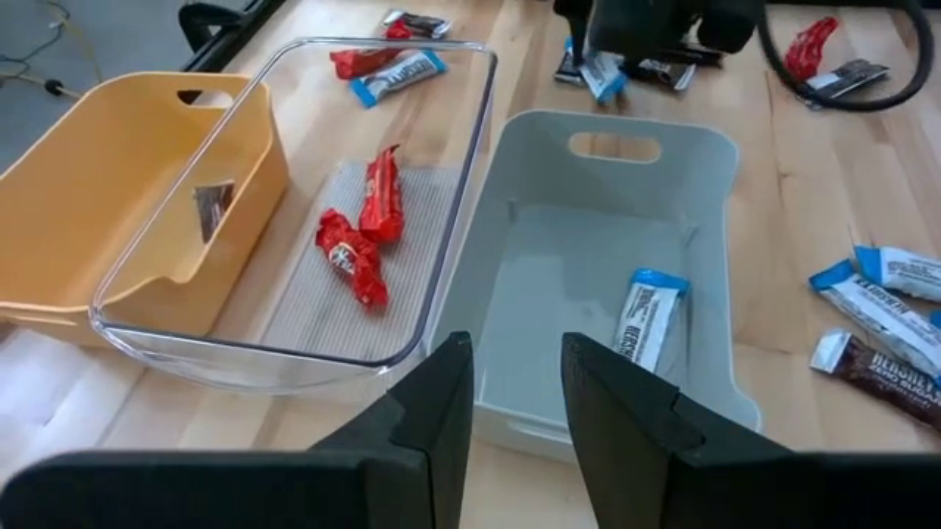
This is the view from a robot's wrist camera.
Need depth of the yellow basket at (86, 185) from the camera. Approximately 0.344 m.
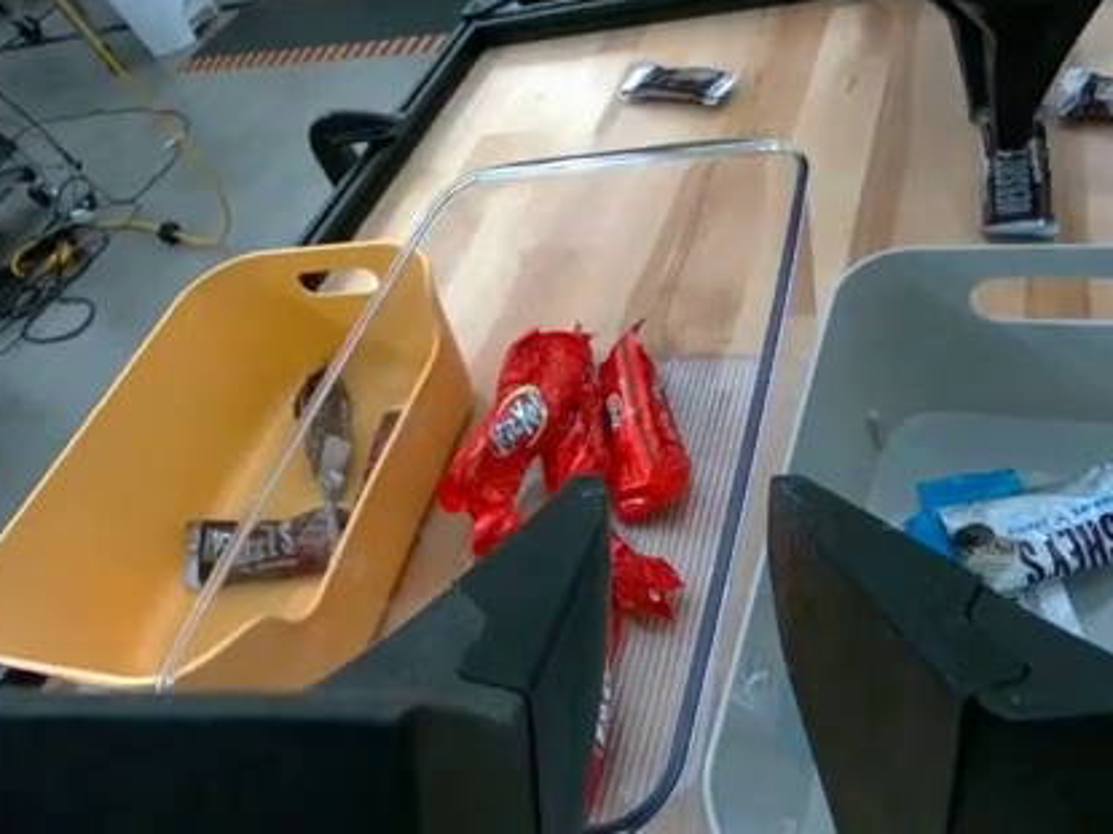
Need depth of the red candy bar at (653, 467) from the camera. Approximately 0.335 m.
